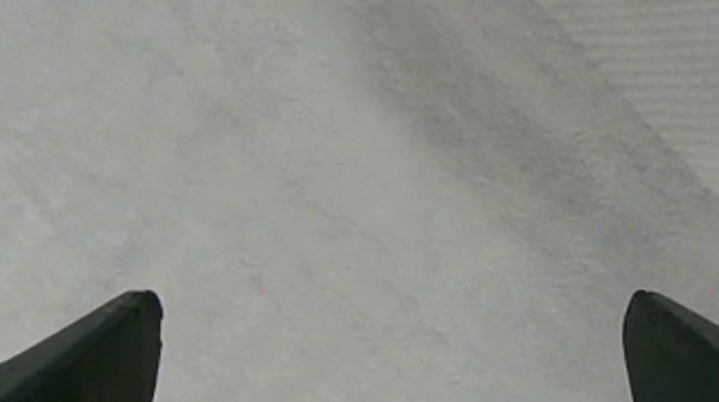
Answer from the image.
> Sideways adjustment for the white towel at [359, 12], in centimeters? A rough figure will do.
1 centimeter to the left
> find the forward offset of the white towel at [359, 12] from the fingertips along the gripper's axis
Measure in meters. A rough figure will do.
0.16 meters
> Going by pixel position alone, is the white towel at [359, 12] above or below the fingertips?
above
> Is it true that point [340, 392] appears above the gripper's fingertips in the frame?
no
